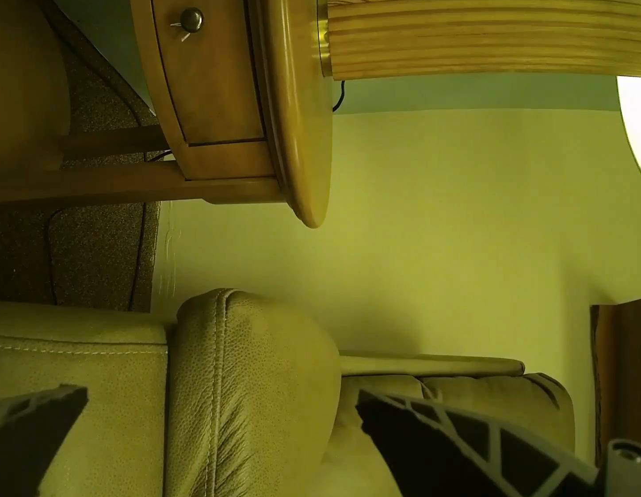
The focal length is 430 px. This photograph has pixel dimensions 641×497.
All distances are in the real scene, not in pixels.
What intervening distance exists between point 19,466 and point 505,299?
4.401 feet

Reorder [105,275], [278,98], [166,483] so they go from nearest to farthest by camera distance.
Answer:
1. [166,483]
2. [278,98]
3. [105,275]

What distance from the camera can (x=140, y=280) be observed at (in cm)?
127.6

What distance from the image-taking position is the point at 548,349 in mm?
1235

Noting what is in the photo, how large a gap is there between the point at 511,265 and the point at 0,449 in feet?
4.493

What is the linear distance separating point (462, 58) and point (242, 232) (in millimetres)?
970

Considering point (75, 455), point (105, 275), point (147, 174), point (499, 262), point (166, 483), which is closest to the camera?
point (75, 455)

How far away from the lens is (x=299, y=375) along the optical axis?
1.016ft

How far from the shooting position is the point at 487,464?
7.7cm

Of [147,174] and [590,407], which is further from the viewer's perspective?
[590,407]

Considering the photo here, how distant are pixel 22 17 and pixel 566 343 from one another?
149.1 cm

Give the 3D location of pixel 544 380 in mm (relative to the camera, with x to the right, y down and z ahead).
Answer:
(417, 237, 809)

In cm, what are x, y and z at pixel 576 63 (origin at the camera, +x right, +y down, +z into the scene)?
(30.1, -21.4, 50.7)

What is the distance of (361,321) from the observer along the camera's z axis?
1.291 meters

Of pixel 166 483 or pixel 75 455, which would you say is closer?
pixel 75 455

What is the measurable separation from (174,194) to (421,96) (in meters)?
1.074

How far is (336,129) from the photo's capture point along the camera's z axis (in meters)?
1.435

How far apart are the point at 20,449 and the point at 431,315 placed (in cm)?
127.4

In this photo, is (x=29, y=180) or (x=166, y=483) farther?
(x=29, y=180)

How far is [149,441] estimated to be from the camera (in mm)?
215

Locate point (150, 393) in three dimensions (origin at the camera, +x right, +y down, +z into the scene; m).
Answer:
(-0.090, 0.080, 0.218)

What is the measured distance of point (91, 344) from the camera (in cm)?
19.4

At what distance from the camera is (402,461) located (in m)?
0.099
